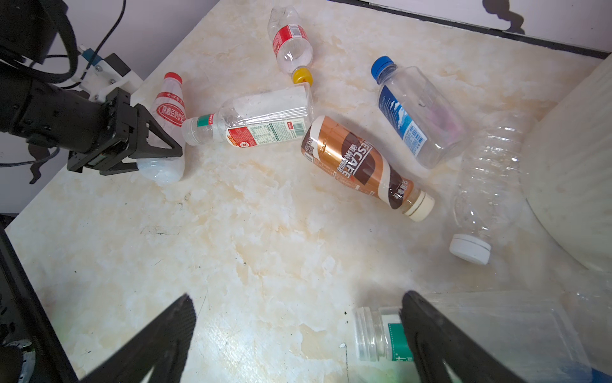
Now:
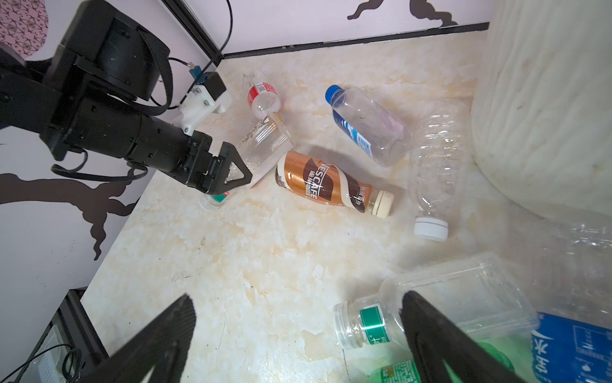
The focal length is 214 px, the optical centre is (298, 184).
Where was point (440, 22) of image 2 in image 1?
[507, 25]
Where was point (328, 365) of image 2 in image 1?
[327, 367]
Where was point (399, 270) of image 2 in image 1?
[423, 283]
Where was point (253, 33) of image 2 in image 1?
out of view
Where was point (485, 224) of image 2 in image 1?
[521, 256]
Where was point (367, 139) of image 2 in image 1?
[423, 132]
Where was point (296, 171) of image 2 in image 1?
[331, 142]
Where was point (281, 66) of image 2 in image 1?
[316, 14]
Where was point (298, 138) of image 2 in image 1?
[326, 107]
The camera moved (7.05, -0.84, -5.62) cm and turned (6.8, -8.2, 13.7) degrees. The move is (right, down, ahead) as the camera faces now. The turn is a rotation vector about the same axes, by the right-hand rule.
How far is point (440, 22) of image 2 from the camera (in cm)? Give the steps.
Same point in image 1: (507, 25)
Lens distortion: small, but non-square pixels can throw off triangulation
Estimated depth ≈ 38.4 cm
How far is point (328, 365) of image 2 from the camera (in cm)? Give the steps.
Same point in image 1: (327, 367)
Lens distortion: small, but non-square pixels can throw off triangulation
Estimated depth ≈ 25.1 cm
